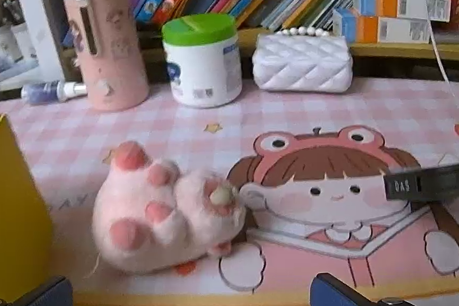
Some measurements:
1. Find the white quilted purse. Give the pixel, then the depth in cm.
<303, 64>, 44.8 cm
2. At which pixel can you see a pink tumbler, and how far away, in cm?
<110, 45>, 46.0 cm
3. depth of the cartoon desk mat at <298, 136>
Measure in cm.
41.2
4. Does this frame include the green-lidded white tub?
Yep.
